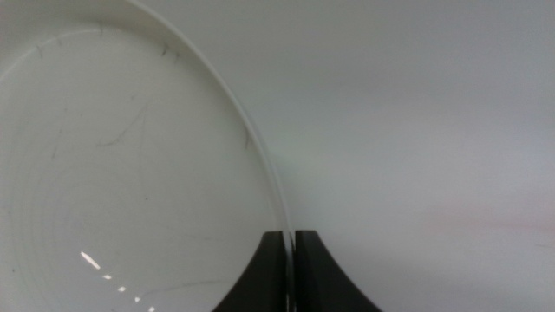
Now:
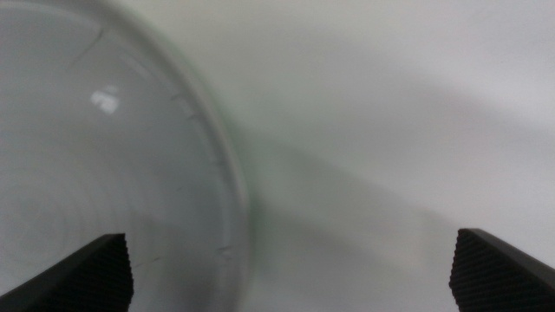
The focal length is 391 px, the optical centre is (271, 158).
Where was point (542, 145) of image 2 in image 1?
[389, 138]
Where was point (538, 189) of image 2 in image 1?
[395, 162]
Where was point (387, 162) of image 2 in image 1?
[312, 162]
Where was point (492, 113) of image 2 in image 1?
[360, 127]
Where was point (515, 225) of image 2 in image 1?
[388, 184]
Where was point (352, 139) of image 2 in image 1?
[292, 153]
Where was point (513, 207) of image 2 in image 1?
[384, 174]
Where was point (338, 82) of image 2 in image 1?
[280, 126]
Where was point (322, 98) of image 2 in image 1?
[273, 136]
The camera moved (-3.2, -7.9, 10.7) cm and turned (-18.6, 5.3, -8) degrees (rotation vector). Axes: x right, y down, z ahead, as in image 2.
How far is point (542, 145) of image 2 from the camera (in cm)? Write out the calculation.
Match in image 1: (389, 138)
Lens distortion: small
Without the rotation = (389, 138) rotated by (18.6, -5.3, 8) degrees = (367, 22)
Disparity in x = 367 - 542 = -175 px
Pixels from centre = 367 - 271 = 96 px
Depth = (focal length * move right - pixels from centre * move ahead) / disparity = (391 * (-3.2) - 96 * 10.7) / (-175) = (-1251.2 - 1027.2) / (-175) = -2278.4 / (-175) = 13.0 cm
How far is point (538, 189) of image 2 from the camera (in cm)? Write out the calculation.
Match in image 1: (395, 162)
Lens distortion: small
Without the rotation = (395, 162) rotated by (18.6, -5.3, 8) degrees = (368, 48)
Disparity in x = 368 - 538 = -170 px
Pixels from centre = 368 - 271 = 97 px
Depth = (focal length * move right - pixels from centre * move ahead) / disparity = (391 * (-3.2) - 97 * 10.7) / (-170) = (-1251.2 - 1037.9) / (-170) = -2289.1 / (-170) = 13.5 cm
